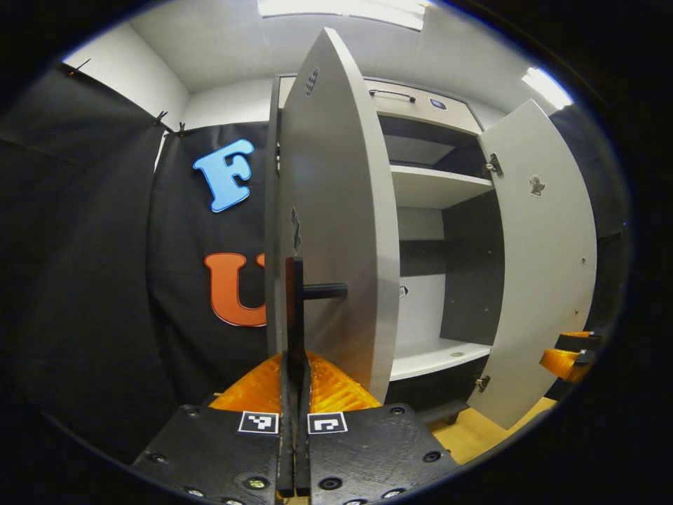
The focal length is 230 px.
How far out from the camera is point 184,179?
2.212 feet

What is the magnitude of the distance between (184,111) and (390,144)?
1.520 meters

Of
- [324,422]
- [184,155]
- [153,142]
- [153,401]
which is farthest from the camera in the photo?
[184,155]

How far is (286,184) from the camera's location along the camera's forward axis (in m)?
0.281

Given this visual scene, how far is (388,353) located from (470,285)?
0.543 metres

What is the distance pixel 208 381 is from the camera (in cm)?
61.8

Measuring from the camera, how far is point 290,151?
26.6 cm

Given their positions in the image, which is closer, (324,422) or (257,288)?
(324,422)

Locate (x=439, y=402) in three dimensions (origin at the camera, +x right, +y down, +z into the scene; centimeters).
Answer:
(32.4, 48.3, 46.0)

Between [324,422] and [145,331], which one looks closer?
[324,422]

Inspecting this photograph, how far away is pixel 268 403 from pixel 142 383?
78.0 cm

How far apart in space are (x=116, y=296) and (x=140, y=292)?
10.5 cm

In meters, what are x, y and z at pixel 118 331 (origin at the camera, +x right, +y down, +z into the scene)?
(-0.623, 0.268, 0.377)

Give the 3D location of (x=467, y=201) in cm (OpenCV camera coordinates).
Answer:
(36.1, -15.3, 51.9)

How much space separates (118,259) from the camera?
43.1cm

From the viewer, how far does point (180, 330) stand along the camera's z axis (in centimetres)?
60.6

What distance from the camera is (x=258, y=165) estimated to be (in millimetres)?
761

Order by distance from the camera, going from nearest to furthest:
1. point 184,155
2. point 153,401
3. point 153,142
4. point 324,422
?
point 324,422 → point 153,401 → point 153,142 → point 184,155

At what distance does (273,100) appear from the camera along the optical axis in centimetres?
32.6

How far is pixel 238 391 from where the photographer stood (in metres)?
0.081

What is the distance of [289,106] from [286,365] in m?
0.386

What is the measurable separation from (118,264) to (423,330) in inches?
38.88

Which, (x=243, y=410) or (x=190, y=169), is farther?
(x=190, y=169)
